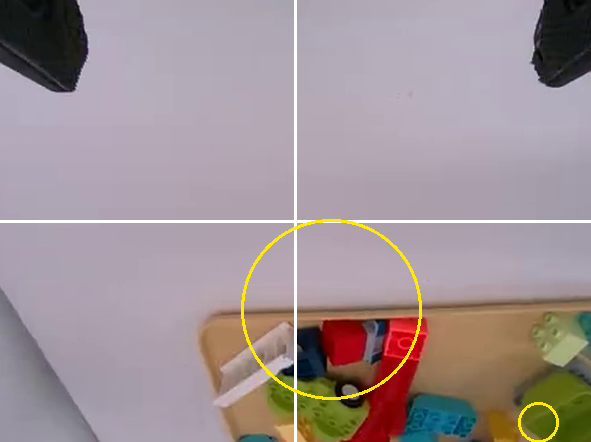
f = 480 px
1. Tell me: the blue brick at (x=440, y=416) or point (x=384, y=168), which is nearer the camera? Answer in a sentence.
Point (x=384, y=168) is nearer.
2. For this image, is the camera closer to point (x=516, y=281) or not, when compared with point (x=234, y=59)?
no
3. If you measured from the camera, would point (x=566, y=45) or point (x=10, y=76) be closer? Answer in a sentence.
That would be point (x=566, y=45).
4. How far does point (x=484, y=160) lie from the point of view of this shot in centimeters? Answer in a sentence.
It's about 33.0 centimetres away.
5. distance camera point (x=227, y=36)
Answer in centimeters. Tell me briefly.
Roughly 31.0 centimetres from the viewpoint.
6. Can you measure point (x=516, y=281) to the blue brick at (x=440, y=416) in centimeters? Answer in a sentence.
The distance is about 15.5 centimetres.
